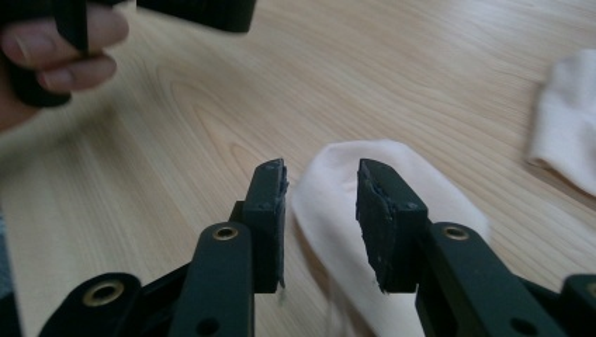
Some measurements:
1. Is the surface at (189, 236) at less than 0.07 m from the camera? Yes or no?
no
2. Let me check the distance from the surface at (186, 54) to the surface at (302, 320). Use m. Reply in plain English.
The segment joining the surface at (186, 54) and the surface at (302, 320) has a length of 0.232 m.
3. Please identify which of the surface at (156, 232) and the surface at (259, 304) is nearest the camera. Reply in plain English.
Between the surface at (156, 232) and the surface at (259, 304), the one that comes first in depth is the surface at (259, 304).
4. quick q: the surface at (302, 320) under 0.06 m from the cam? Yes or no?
no
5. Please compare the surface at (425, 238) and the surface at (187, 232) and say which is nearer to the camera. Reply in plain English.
Of the surface at (187, 232) and the surface at (425, 238), the one nearer the lens is the surface at (425, 238).
